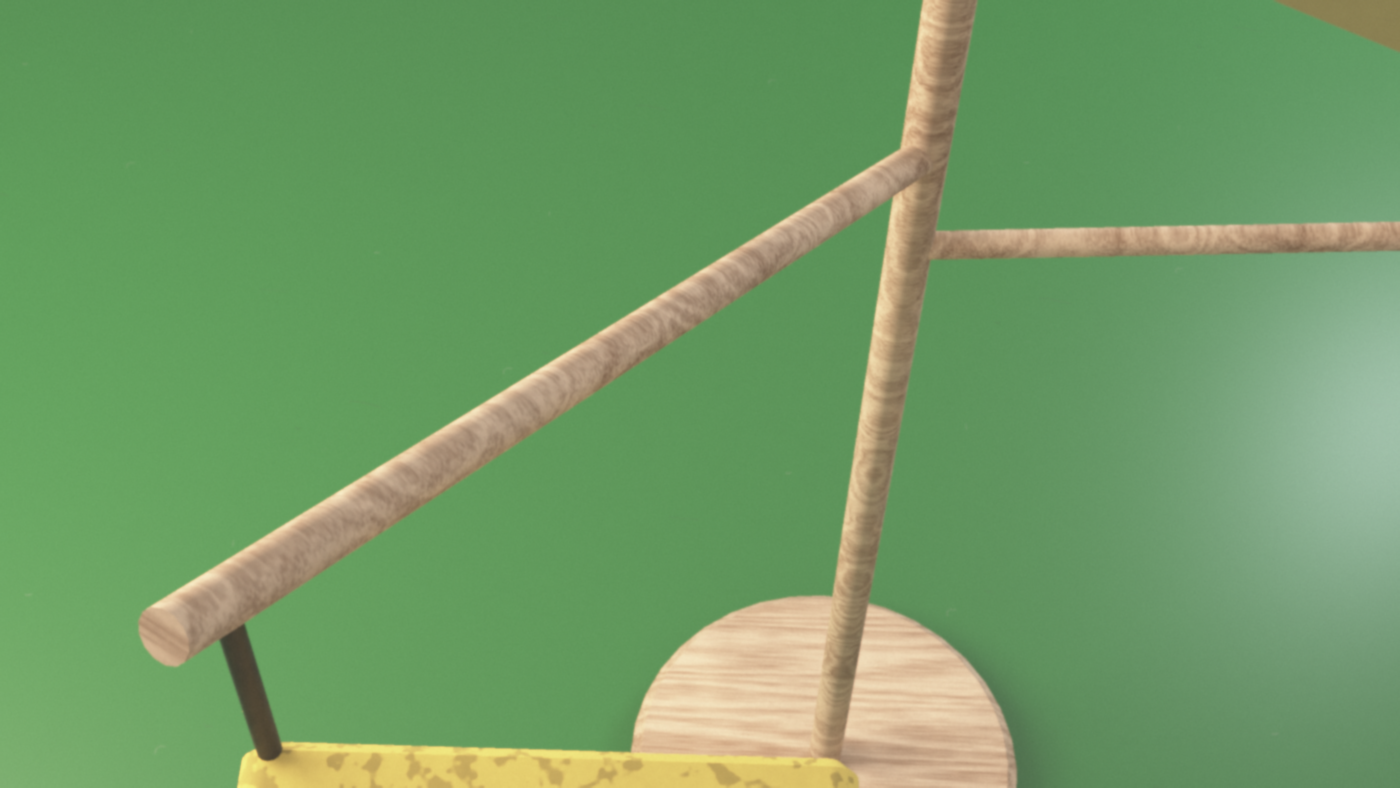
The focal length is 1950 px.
nearest pick (pixel (x=439, y=648), pixel (x=951, y=95)) = Pixel (x=951, y=95)
closer: pixel (x=734, y=295) or pixel (x=1145, y=718) = Pixel (x=734, y=295)
depth to pixel (x=431, y=469) = 23.2 cm
pixel (x=963, y=106) z distance from camera = 75.1 cm
